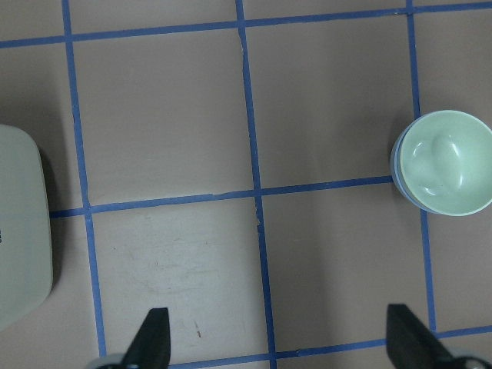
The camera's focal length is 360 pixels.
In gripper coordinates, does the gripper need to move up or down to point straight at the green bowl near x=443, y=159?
Go up.
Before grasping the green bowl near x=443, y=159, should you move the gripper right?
yes
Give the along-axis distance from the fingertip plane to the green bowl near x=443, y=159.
Around 351 mm forward.
